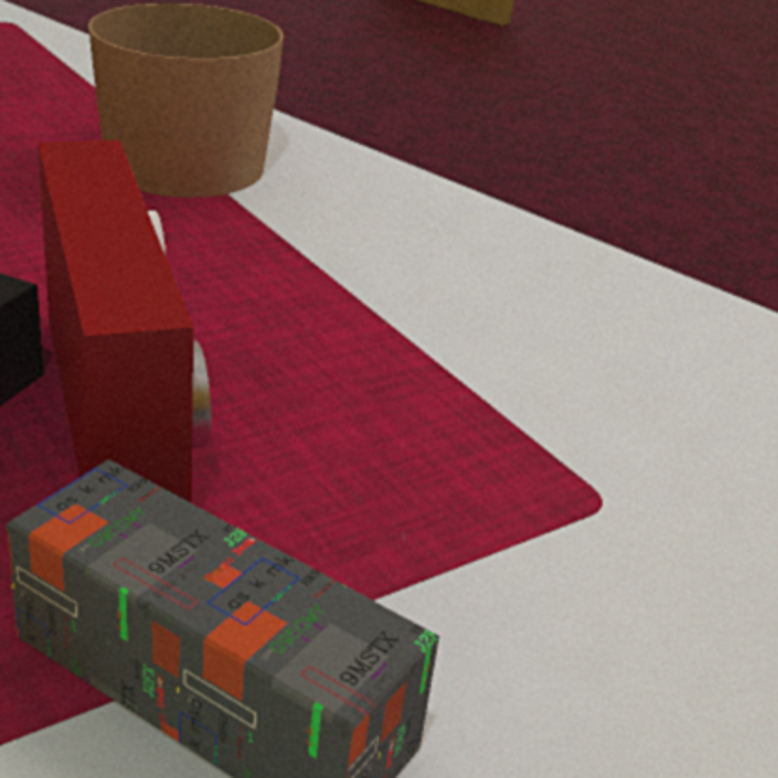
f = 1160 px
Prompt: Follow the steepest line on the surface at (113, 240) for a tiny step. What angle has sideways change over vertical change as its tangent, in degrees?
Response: 90 deg

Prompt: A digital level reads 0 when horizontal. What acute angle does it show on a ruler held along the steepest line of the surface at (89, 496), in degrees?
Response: 0 deg

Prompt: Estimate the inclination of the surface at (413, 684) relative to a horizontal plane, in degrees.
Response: 90 deg

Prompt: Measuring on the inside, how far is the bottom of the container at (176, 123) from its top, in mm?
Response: 60 mm

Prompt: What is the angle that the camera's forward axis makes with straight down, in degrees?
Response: 58 deg

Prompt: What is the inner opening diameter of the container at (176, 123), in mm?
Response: 81 mm

